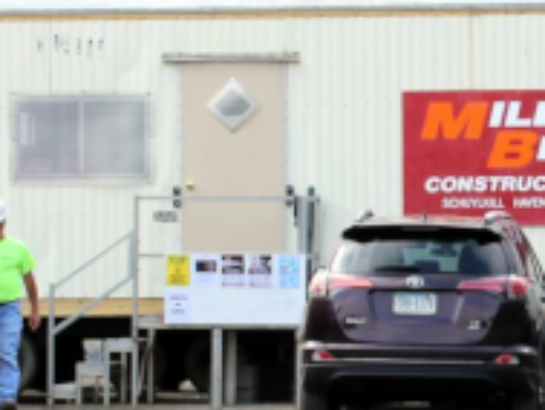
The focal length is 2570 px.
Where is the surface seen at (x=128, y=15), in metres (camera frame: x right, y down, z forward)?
(-1.27, -1.67, 23.07)

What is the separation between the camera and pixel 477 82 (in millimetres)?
22546

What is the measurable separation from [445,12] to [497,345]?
5274mm

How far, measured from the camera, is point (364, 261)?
18420mm

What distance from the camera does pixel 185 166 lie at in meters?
22.9

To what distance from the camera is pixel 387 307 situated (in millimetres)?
18146

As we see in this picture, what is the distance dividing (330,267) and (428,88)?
174 inches

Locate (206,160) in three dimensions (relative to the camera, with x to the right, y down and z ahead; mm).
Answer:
(-583, -394, 22912)

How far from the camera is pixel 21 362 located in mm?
23406

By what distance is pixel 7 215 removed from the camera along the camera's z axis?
23022 mm

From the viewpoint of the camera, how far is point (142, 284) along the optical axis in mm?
22929

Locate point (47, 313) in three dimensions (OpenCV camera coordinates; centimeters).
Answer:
(-197, 95, 2279)

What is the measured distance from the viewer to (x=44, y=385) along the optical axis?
2368 centimetres

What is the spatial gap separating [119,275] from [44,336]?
117 cm

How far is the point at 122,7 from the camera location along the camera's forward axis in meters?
23.1
